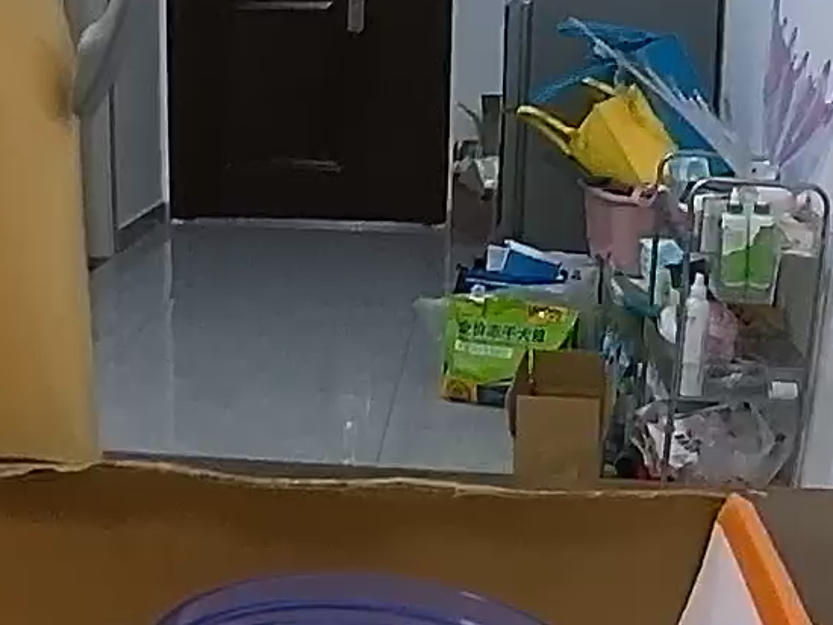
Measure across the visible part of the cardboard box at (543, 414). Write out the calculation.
Actual size ≈ 17.2 cm
Edge pixels: (509, 410), (602, 421)
Size in pixels = √((602 − 509)² + (421 − 410)²) = 94 px
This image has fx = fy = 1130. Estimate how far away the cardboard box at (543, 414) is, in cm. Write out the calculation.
Depth = focal length × actual size ÷ size in pixels = 1130 × 17.2 ÷ 94 = 206.8 cm
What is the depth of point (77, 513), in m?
0.32
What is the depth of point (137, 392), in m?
2.85
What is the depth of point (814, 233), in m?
1.79
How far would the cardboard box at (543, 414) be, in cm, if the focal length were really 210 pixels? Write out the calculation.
Depth = focal length × actual size ÷ size in pixels = 210 × 17.2 ÷ 94 = 38.4 cm
